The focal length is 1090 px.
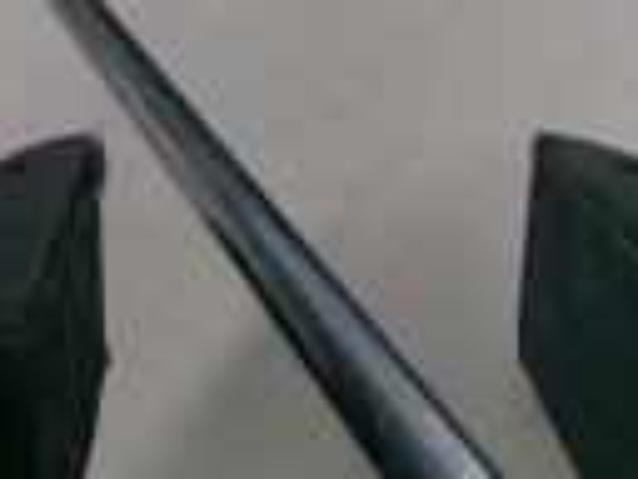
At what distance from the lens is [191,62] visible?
0.146m

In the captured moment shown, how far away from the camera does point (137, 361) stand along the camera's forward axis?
133mm

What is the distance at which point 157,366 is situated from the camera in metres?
0.133

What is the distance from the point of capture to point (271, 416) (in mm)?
127

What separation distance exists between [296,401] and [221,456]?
0.011 meters

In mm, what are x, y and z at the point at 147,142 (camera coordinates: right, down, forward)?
(-23, -13, 144)

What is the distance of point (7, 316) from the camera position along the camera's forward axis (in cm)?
7.2

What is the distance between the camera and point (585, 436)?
90 millimetres

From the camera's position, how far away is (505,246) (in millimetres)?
127

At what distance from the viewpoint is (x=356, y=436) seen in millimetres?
124

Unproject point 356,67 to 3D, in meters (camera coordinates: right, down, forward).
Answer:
(0.004, -0.022, 0.140)

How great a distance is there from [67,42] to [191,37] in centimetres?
1.9

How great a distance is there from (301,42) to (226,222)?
0.087 ft

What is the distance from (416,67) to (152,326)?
4.6 cm

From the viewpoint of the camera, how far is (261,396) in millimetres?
128

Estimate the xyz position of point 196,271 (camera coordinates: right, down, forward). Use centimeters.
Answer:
(-1.6, 0.4, 13.6)

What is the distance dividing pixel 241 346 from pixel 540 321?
0.044 metres
